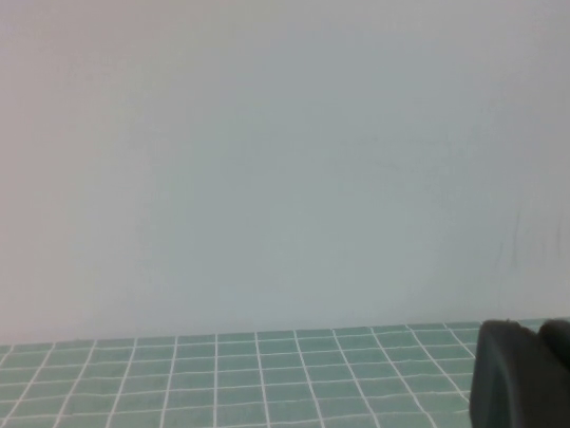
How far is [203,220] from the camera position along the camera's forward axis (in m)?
0.718

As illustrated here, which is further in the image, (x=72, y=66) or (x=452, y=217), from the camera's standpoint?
(x=452, y=217)

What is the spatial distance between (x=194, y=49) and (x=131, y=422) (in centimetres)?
36.7

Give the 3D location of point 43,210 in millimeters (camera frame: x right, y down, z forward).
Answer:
(-263, -3, 699)

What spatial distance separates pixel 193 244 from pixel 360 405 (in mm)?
264

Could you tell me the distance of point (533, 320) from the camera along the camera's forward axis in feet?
2.589

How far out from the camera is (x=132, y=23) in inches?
25.21

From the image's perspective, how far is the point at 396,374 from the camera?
0.650m

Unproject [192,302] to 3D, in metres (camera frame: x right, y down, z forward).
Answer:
(-0.109, 0.105, 0.752)

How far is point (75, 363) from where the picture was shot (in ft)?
2.312

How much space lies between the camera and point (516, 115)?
0.714 meters

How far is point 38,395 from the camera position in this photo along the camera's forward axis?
0.630m

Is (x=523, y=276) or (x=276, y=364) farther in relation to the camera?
(x=523, y=276)

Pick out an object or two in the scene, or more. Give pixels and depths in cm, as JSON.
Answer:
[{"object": "pale wall", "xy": [267, 130], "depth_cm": 68.9}]

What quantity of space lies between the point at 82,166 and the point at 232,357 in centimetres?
26.4

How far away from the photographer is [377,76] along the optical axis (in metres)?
0.682

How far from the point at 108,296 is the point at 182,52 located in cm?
29.2

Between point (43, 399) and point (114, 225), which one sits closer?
point (43, 399)
